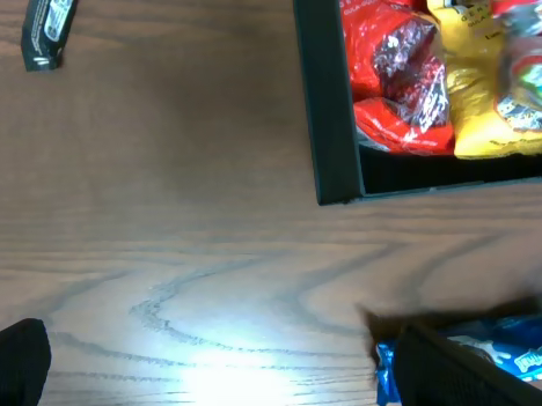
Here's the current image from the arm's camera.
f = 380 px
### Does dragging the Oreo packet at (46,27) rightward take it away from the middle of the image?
no

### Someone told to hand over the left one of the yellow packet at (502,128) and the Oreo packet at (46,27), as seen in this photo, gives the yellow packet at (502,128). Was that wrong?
yes

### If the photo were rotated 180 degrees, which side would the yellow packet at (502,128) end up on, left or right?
left

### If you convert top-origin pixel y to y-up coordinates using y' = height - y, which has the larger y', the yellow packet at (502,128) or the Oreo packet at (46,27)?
the Oreo packet

